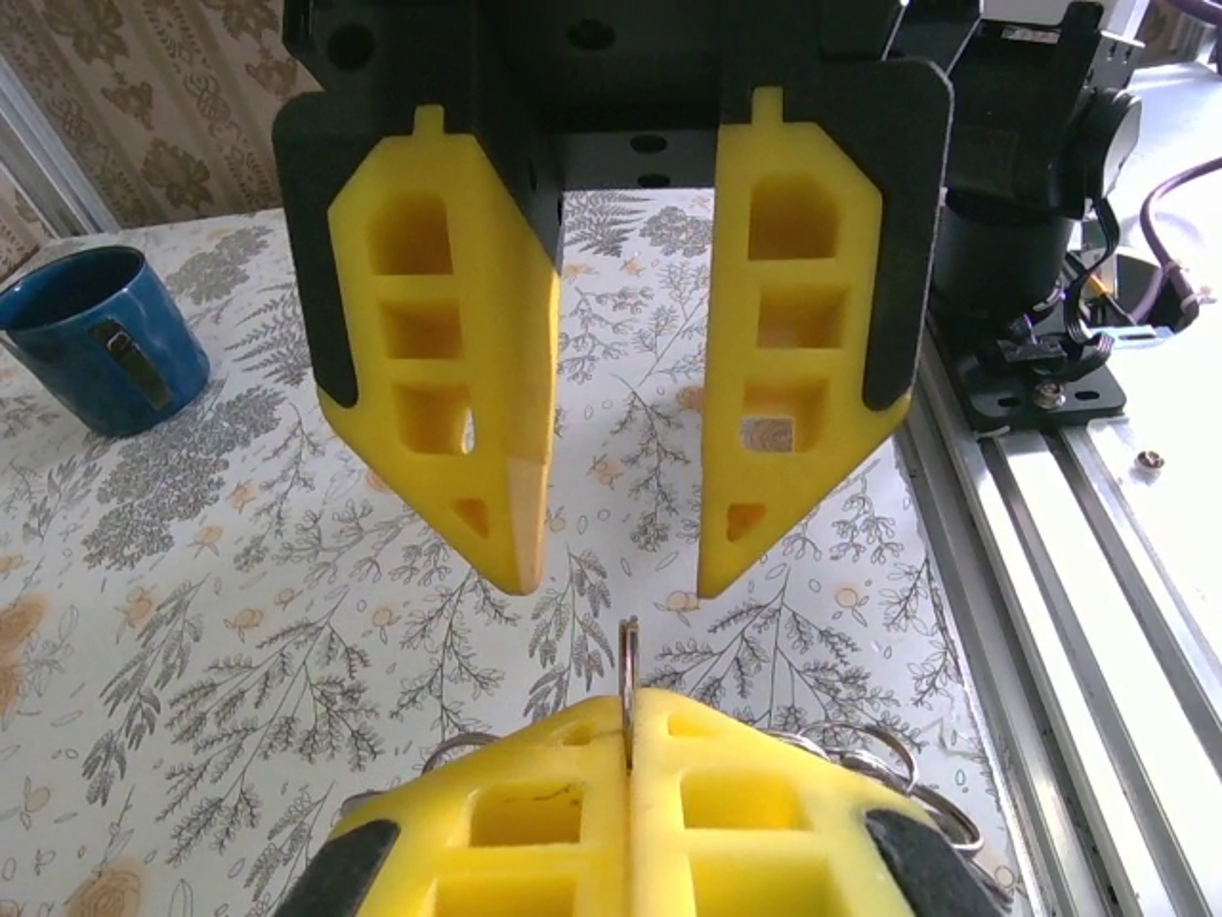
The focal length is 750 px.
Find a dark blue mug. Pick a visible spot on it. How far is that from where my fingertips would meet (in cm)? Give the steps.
Where the fingertips would meet: pixel (631, 732), depth ≈ 9.4 cm
Dark blue mug: pixel (90, 319), depth ≈ 40.2 cm
Ahead = object depth - fingertip depth = 40.2 - 9.4 = 30.8 cm
Right of the fingertips ≈ -29.0 cm
Down from the fingertips ≈ -11.1 cm
Distance = √(ahead² + right² + down²) = √(30.8² + (-29.0)² + (-11.1)²) = 43.7 cm
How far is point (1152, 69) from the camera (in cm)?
59.4
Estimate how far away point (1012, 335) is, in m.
0.38
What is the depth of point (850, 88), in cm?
8.5
